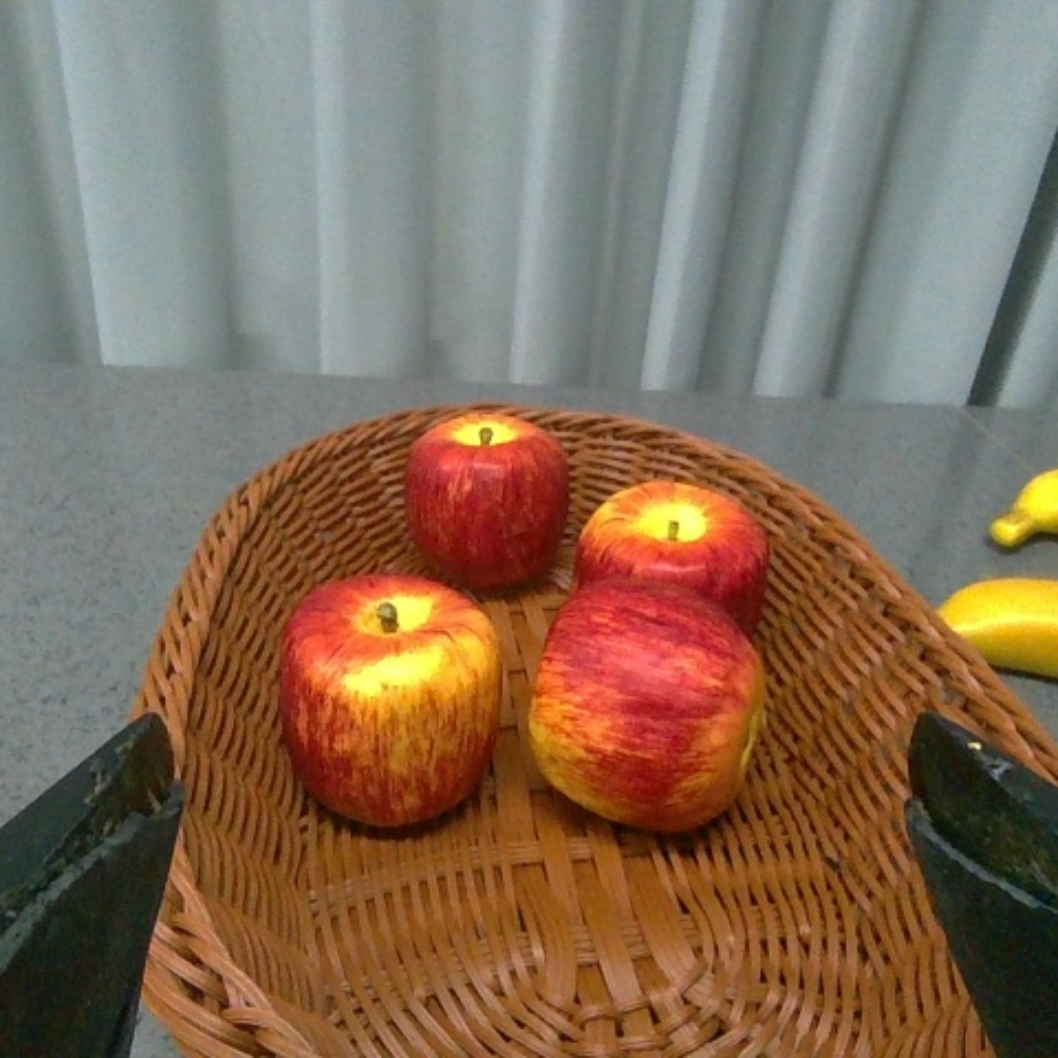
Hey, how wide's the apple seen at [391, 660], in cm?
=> 6.2
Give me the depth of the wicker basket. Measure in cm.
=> 23.8
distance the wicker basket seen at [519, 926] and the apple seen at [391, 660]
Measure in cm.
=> 8.0
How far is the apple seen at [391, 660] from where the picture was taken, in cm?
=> 23.9
